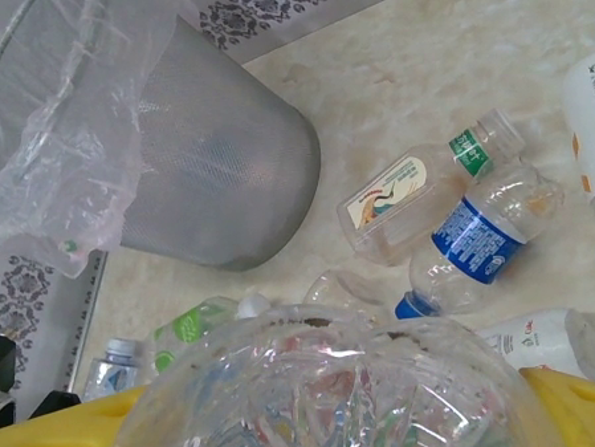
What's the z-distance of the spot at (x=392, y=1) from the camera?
Approximately 23.0 inches

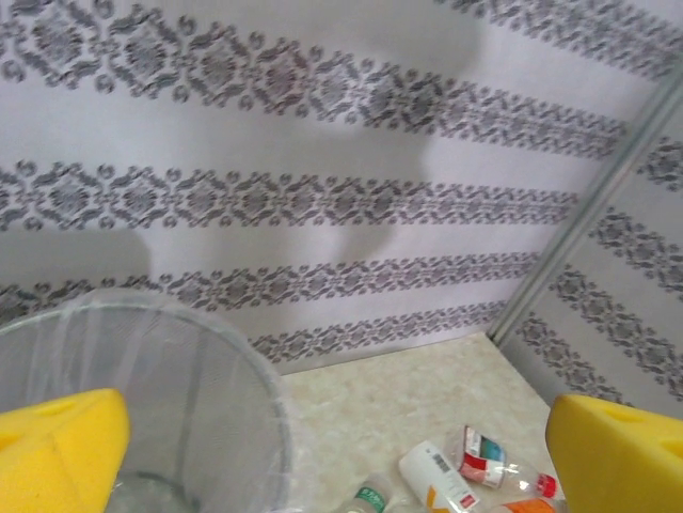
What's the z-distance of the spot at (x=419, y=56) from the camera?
Approximately 17.7 inches

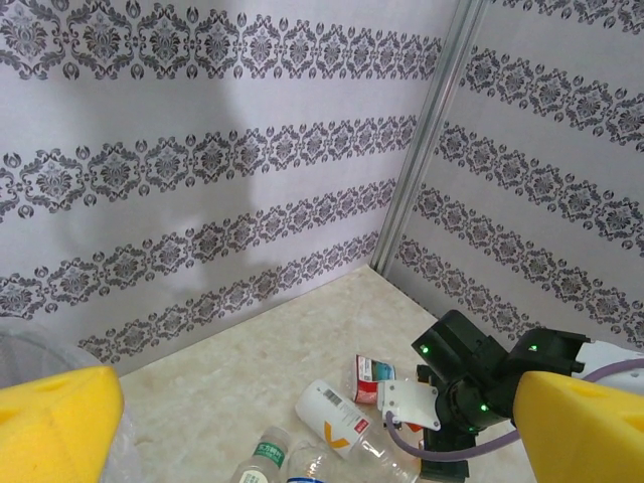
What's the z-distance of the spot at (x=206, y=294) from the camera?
Approximately 25.2 inches

